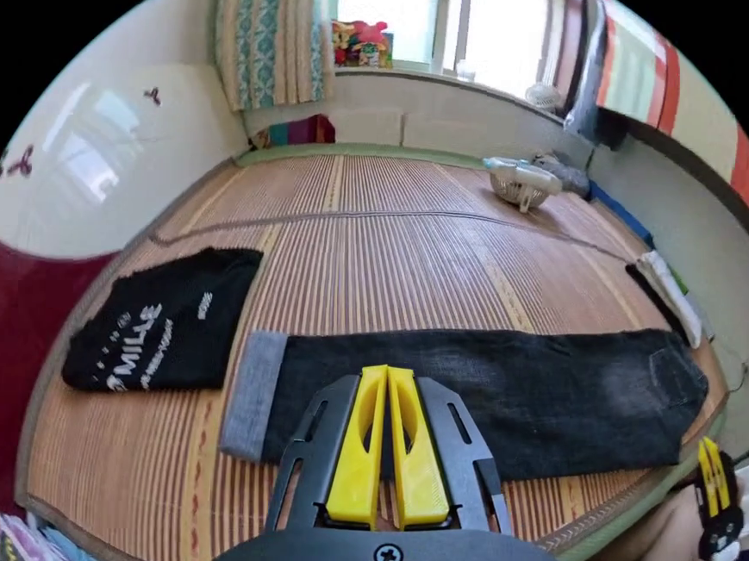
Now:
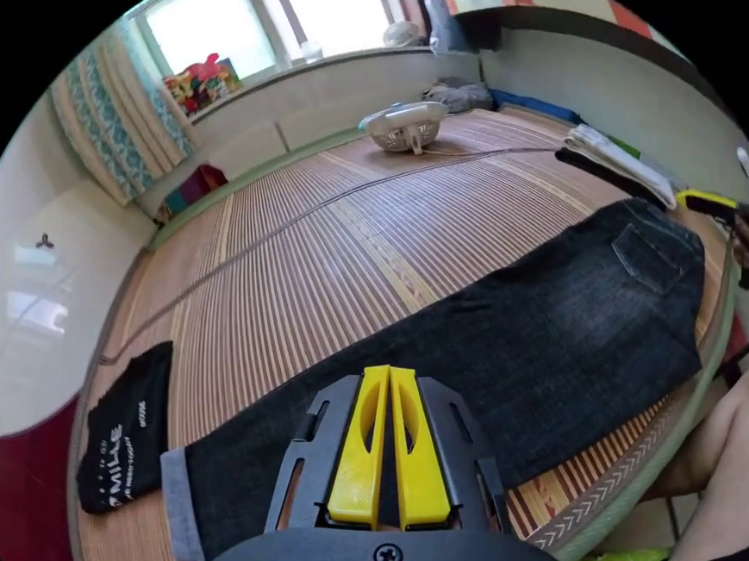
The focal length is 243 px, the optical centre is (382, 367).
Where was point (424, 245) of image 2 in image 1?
[529, 292]
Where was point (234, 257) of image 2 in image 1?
[347, 212]
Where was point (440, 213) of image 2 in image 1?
[540, 273]
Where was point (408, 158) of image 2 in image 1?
[513, 210]
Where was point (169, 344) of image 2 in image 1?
[258, 254]
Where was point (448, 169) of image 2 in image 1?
[543, 237]
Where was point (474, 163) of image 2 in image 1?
[564, 243]
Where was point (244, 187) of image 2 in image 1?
[356, 156]
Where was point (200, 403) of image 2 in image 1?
[294, 323]
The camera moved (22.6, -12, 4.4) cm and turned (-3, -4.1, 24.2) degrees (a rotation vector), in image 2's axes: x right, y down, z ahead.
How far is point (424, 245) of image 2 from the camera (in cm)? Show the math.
Match in image 1: (529, 292)
Lens distortion: too large to triangulate
Estimated depth ≈ 49.6 cm
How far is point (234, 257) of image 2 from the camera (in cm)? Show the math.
Match in image 1: (347, 212)
Lens distortion: too large to triangulate
Estimated depth ≈ 70.6 cm
